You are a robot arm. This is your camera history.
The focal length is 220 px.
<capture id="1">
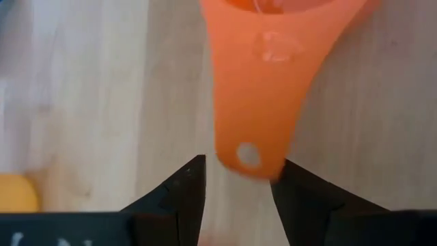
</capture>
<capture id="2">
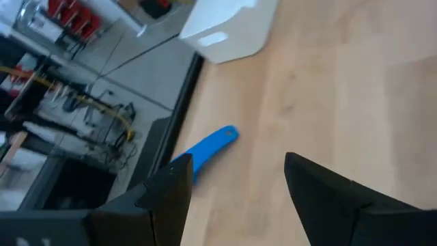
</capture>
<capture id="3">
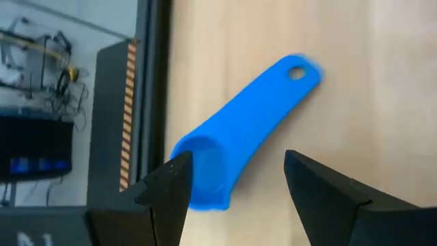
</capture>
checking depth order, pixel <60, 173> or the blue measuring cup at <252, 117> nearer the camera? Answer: The blue measuring cup at <252, 117>.
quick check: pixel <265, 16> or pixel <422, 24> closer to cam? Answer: Pixel <422, 24>.
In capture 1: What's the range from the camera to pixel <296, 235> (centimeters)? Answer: 7.9 centimeters.
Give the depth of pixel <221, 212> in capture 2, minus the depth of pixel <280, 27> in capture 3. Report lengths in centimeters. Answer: 11.7 centimeters.
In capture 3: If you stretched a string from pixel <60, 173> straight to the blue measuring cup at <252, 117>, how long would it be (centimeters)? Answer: 230.4 centimeters.
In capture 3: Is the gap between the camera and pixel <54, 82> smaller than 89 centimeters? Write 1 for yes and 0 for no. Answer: 0
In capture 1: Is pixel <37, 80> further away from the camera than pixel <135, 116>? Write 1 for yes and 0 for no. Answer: 1
